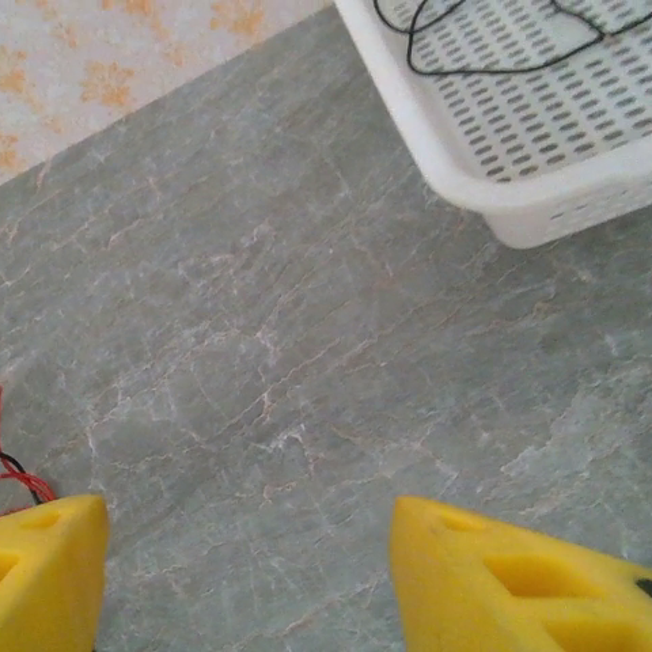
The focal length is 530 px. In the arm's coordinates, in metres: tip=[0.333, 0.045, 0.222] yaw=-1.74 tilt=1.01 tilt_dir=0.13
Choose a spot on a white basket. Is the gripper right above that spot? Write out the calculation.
White basket: pixel (558, 150)
Where the gripper would land: (435, 572)
Offset right in the image ≈ 0.111 m
Offset up in the image ≈ 0.226 m
Image right, in the arm's axes = (cos(yaw), sin(yaw)) = (cos(-1.74), sin(-1.74)) = (-0.168, -0.986)
Image up, in the arm's axes = (-sin(yaw), cos(yaw)) = (0.986, -0.168)
Move = offset right * image right + offset up * image up = 0.111 * (-0.168, -0.986) + 0.226 * (0.986, -0.168) = (0.204, -0.147) m
Target = tip + move = (0.333, 0.045) + (0.204, -0.147) = (0.537, -0.102) m
Distance to move = sqrt(0.204^2 + (-0.147)^2) = 0.251 m
Lined up (within 0.02 m)? 0.251 >= 0.02, so no
